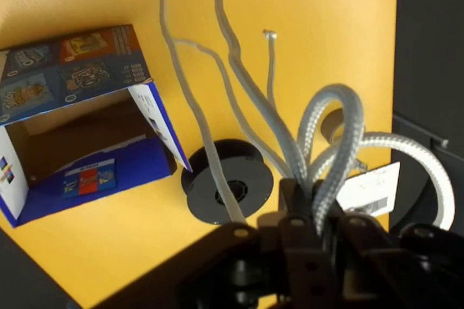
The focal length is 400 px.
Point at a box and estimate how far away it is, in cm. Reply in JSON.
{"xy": [67, 73], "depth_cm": 53.5}
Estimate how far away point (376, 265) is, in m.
0.099
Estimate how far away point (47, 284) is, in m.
2.188
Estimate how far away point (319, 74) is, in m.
0.825
